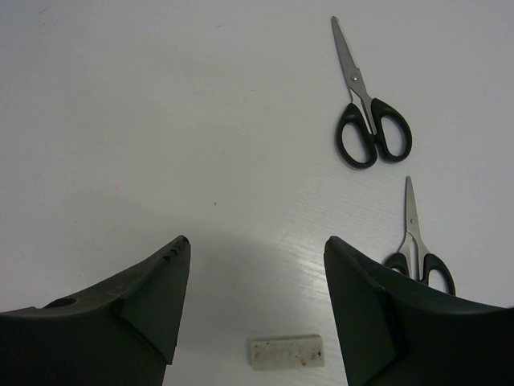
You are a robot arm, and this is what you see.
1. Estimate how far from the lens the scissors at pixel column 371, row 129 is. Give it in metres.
That's 0.275 metres.
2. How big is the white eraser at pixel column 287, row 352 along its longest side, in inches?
Approximately 2.2 inches.
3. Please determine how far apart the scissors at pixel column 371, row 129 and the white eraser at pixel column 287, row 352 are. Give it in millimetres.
About 194 millimetres apart.
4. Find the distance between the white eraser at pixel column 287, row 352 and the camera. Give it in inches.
I'd estimate 9.1 inches.
